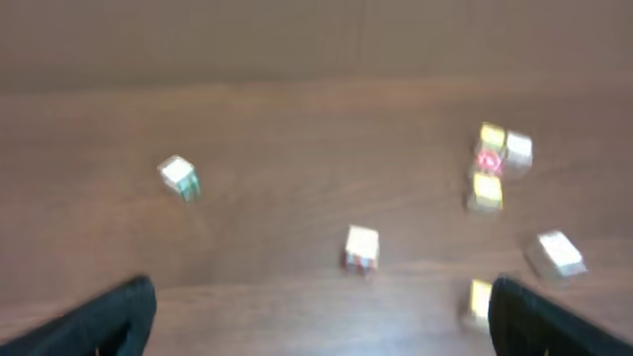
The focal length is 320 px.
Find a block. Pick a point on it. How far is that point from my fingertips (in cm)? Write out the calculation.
Where the fingertips would meet: at (314, 292), depth: about 9.5 cm
Block: at (176, 169), depth: about 38.5 cm
Forward = object depth - fingertip depth = 38.5 - 9.5 = 29.0 cm
Right of the fingertips: about -16.8 cm
Down from the fingertips: about -4.5 cm
Distance = sqrt(forward^2 + right^2 + down^2) = sqrt(29.0^2 + (-16.8)^2 + (-4.5)^2) = 33.8 cm
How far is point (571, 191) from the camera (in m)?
0.417
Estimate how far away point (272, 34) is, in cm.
52.7
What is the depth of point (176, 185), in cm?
37.6
